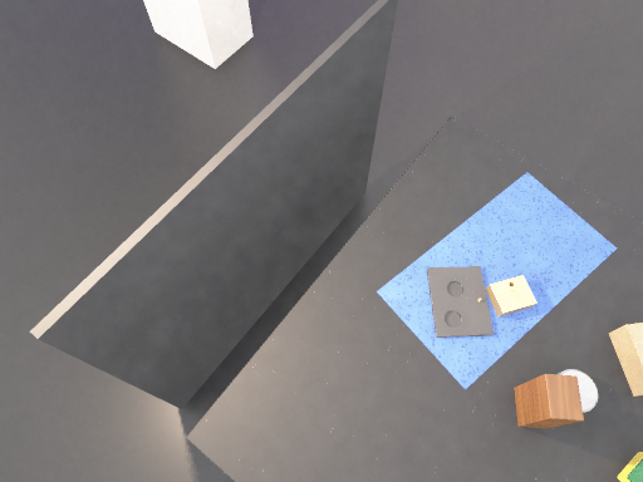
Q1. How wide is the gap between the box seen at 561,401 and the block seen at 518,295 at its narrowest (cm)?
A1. Approximately 15.1 centimeters.

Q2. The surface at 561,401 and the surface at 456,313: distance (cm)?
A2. Approximately 28.2 centimeters.

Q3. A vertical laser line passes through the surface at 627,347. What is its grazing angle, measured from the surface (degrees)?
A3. Approximately 1 deg.

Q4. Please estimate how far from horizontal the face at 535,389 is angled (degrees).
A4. Approximately 90 deg.

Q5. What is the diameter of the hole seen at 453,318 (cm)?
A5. Approximately 3.9 centimeters.

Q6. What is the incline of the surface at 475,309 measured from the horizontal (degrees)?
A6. Approximately 0 deg.

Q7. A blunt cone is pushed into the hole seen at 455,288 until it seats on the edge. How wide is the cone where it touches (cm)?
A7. Approximately 3.8 centimeters.

